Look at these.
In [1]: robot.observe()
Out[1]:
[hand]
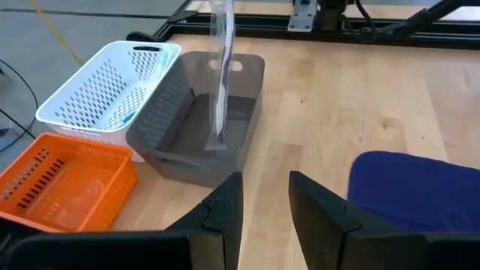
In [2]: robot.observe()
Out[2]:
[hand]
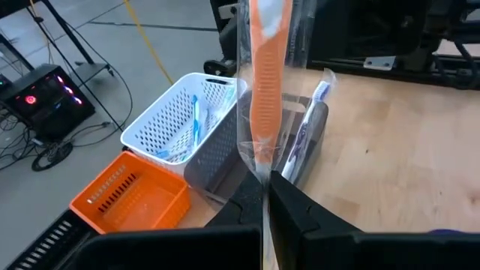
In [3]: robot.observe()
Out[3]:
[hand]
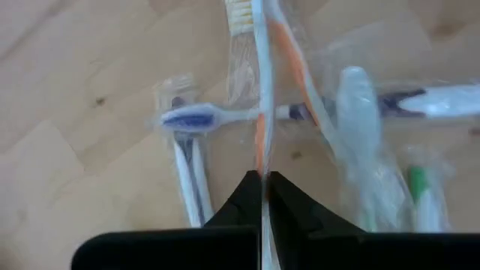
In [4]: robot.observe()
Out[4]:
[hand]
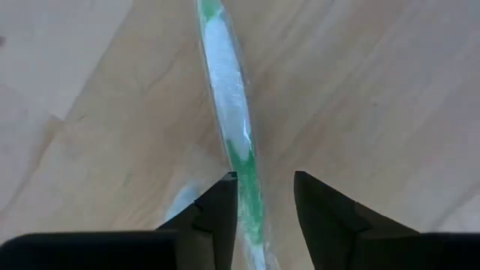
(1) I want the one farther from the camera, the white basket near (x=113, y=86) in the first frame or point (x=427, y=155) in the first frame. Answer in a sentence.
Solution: That would be the white basket near (x=113, y=86) in the first frame.
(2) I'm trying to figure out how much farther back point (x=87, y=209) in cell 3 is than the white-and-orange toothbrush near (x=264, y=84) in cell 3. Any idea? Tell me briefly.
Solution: Around 3.0 centimetres deeper.
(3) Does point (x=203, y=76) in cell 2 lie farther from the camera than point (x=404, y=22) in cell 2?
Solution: yes
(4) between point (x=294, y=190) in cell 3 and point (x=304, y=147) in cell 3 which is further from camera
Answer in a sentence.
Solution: Point (x=304, y=147) in cell 3 is further away.
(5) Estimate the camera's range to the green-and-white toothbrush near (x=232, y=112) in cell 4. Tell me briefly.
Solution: Close to 11.5 centimetres.
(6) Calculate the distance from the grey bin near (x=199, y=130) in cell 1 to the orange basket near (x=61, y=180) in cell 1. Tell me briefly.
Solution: Looks like 20.9 centimetres.
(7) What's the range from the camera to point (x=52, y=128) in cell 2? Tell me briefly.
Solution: 199.2 centimetres from the camera.
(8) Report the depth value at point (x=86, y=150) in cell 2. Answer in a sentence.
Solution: Point (x=86, y=150) in cell 2 sits about 187.3 centimetres away.
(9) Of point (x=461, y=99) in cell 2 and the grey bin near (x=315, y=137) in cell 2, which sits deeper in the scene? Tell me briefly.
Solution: Farther: point (x=461, y=99) in cell 2
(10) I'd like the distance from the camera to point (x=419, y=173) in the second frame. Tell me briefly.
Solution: Around 32.6 centimetres.
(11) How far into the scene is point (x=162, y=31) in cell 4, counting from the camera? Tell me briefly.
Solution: Depth: 10.5 centimetres.
